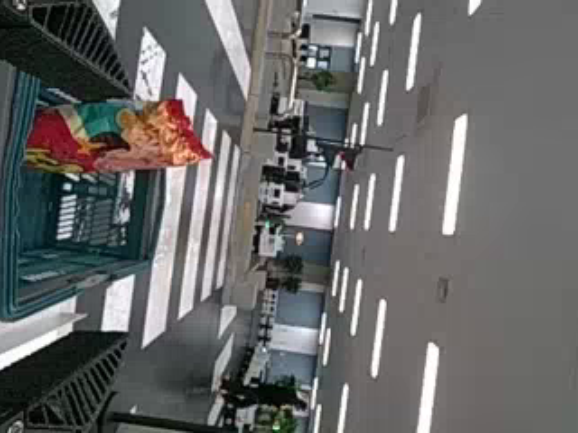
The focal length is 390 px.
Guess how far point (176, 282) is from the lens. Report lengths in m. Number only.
3.806
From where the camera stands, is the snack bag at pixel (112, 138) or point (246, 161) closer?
snack bag at pixel (112, 138)
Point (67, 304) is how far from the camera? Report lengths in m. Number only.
1.918
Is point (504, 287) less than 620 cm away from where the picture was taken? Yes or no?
Yes.
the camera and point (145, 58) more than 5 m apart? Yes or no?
No.
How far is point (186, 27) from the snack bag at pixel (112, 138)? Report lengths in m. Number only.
3.224
